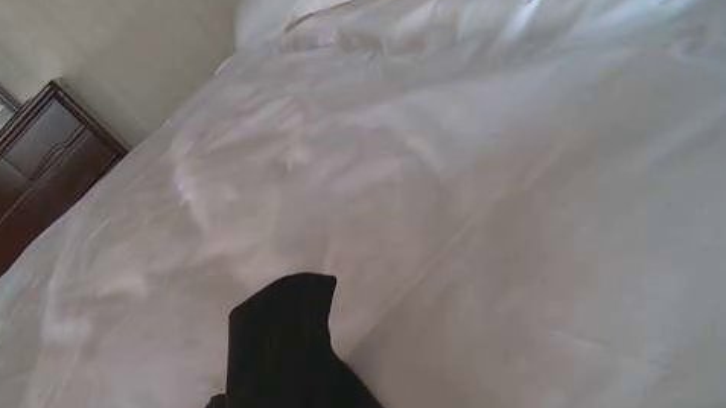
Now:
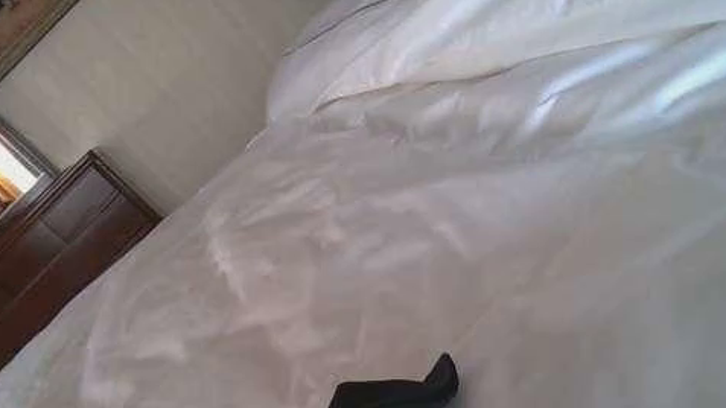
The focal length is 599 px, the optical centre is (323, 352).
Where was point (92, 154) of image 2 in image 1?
[53, 85]
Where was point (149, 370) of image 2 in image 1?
[110, 307]
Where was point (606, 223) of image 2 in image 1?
[593, 126]
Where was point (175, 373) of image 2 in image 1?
[136, 309]
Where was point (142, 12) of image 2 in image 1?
out of view
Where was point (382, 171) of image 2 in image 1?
[353, 86]
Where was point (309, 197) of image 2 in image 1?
[276, 118]
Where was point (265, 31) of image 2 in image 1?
out of view
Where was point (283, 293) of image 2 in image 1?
[247, 220]
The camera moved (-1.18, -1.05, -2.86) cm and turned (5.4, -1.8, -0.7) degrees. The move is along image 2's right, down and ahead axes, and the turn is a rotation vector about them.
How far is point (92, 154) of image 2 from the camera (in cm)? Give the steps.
Match in image 1: (53, 85)
Lens distortion: small
With the camera's turn undone = (53, 85) rotated by (-5.4, 1.8, 0.7) degrees = (87, 150)
Shift in x = 87 − 92 = -5 px, too small to triangulate
Estimated depth ≈ 265.7 cm
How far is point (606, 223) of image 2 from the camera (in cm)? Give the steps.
Match in image 1: (593, 126)
Lens distortion: small
With the camera's turn undone = (593, 126) rotated by (-5.4, 1.8, 0.7) degrees = (610, 189)
Shift in y = 189 − 223 = -34 px
Pixels from centre = 189 − 352 = -163 px
Depth = (focal length × move down − pixels from centre × move ahead) / shift = (599 × (-1.05) − (-163) × (-2.86)) / (-34) = (-628.95 − 466.18) / (-34) = -1095.13 / (-34) = 32.2 cm
